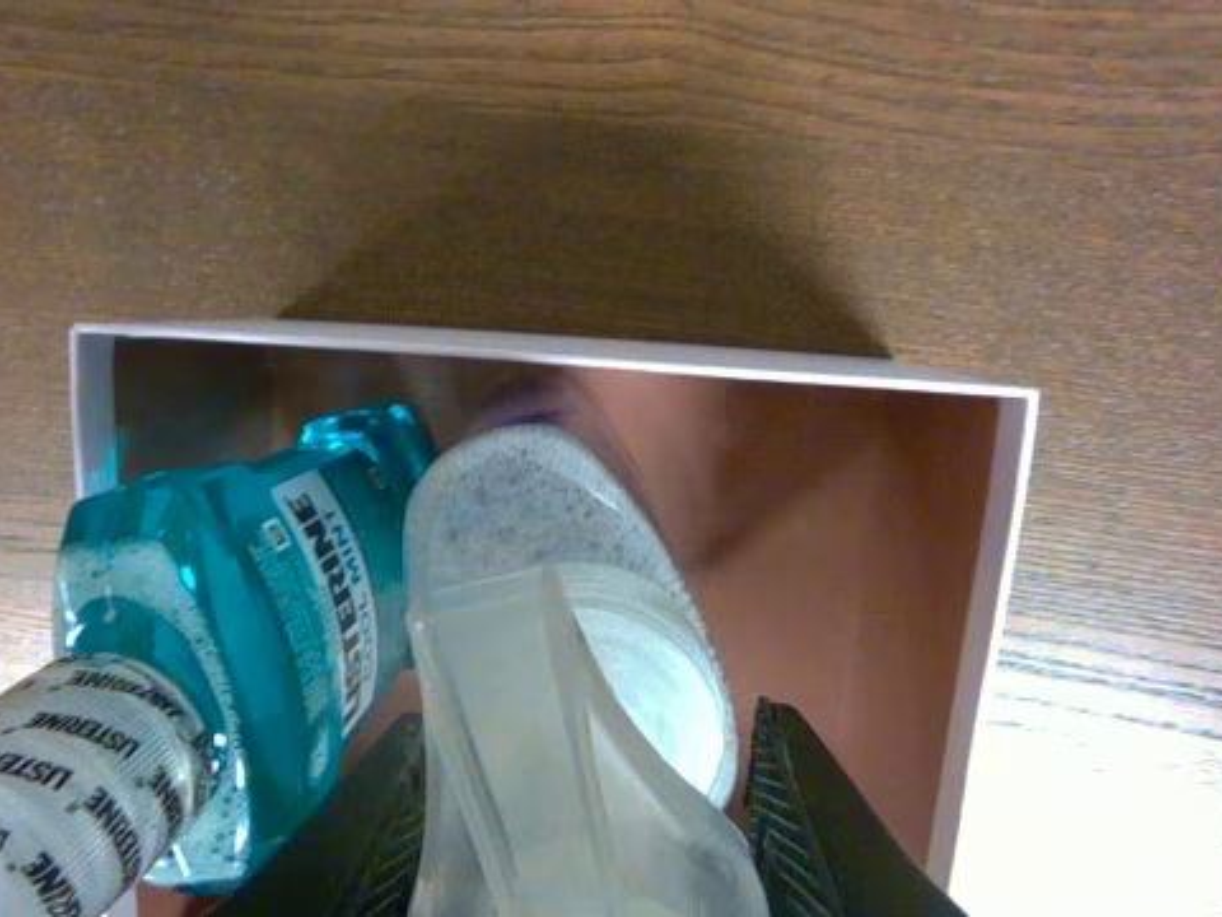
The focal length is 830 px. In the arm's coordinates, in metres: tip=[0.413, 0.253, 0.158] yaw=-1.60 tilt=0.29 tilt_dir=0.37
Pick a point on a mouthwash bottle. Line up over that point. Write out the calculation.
Mouthwash bottle: at (146, 762)
Where the gripper would land: (553, 759)
Gap right in the picture ≈ -0.058 m
Gap up in the picture ≈ -0.010 m
Picture right, in the arm's axes = (cos(yaw), sin(yaw)) = (cos(-1.60), sin(-1.60)) = (-0.029, -1.000)
Picture up, in the arm's axes = (-sin(yaw), cos(yaw)) = (1.000, -0.029)
Move = gap right × picture right + gap up × picture up = -0.058 × (-0.029, -1.000) + (-0.010) × (1.000, -0.029) = (-0.008, 0.058) m
Goal = tip + move = (0.413, 0.253) + (-0.008, 0.058) = (0.405, 0.311) m
Distance to move = √((-0.008)² + 0.058²) = 0.059 m
Lined up to begin with (within 0.02 m)? 0.059 ≥ 0.02, so no
